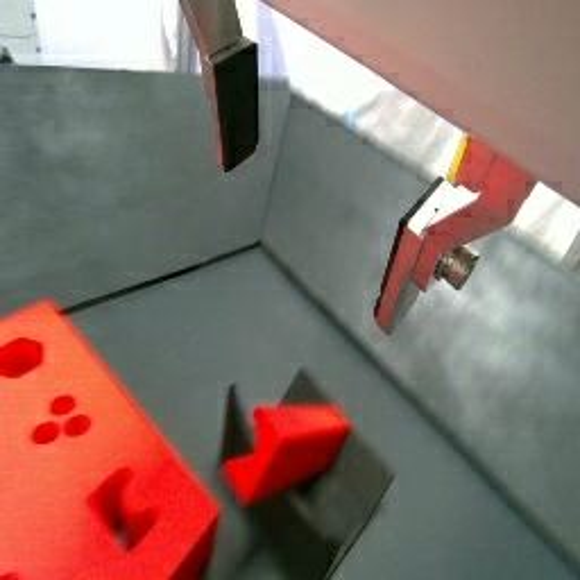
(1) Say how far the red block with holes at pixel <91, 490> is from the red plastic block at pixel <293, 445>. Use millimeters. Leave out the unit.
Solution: 138
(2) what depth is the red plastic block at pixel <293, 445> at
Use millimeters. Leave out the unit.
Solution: 224
